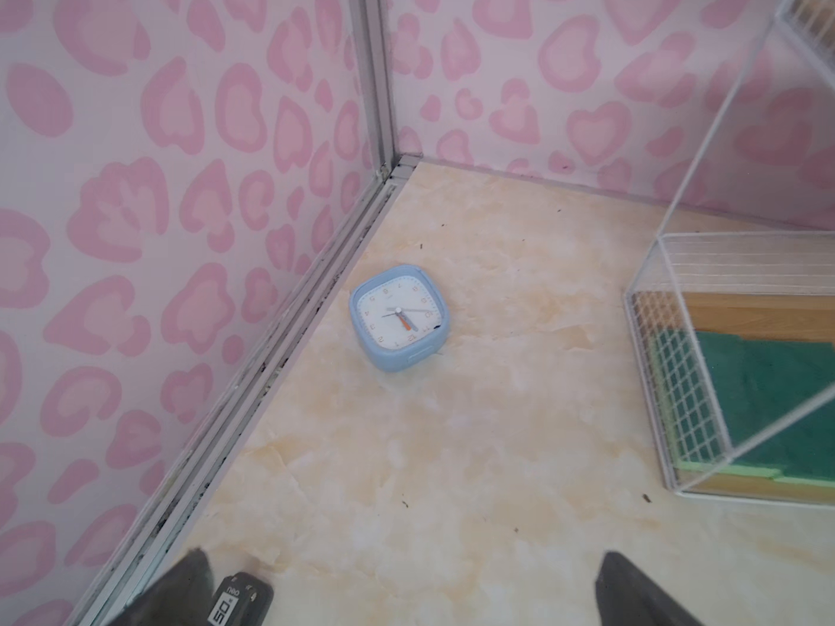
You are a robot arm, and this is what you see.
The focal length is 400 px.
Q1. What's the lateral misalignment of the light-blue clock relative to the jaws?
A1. left by 0.3 centimeters

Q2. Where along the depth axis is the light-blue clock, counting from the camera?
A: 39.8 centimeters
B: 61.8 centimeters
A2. A

